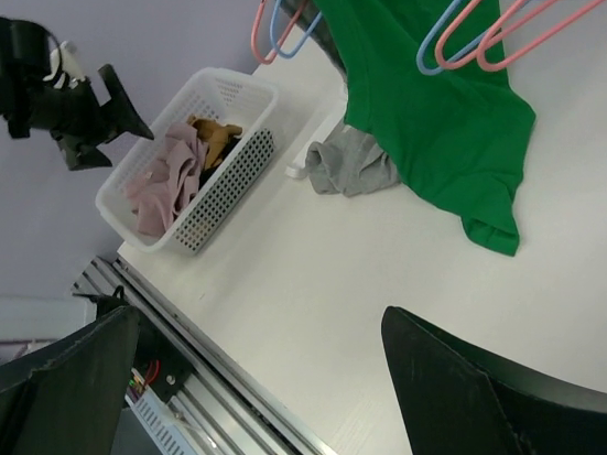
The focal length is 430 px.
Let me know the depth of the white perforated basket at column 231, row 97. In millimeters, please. 832 millimeters.
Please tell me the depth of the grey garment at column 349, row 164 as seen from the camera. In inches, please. 25.6 inches.
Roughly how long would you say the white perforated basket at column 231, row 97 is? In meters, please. 0.350 meters.
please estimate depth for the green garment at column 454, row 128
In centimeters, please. 55.9 centimeters.
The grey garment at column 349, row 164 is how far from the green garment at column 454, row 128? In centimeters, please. 15.3 centimeters.
